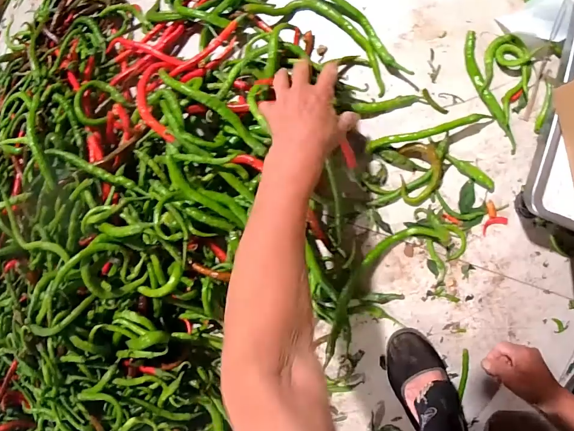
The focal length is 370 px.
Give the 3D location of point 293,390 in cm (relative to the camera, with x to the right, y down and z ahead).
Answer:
(0.0, 12.8, 25.4)

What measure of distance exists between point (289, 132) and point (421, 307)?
1.072 feet

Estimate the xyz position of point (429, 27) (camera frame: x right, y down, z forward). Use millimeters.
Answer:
(184, -274, 455)

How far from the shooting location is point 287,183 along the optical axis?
335 mm

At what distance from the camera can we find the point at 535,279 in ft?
1.500

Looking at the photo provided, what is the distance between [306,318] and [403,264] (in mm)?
258

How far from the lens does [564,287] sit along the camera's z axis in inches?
17.45

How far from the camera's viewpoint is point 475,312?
0.490 metres

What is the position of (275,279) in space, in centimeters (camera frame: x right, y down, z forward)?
(-0.9, 5.0, 29.0)

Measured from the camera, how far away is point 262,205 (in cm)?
33.4

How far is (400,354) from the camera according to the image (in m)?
0.500

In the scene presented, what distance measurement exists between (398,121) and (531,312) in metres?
0.357

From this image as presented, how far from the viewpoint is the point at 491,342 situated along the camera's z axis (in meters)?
0.489

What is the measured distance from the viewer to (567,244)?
433 mm

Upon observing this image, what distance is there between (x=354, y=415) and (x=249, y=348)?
0.419 metres

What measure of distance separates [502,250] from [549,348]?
200mm

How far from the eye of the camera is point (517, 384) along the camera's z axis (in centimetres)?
35.2
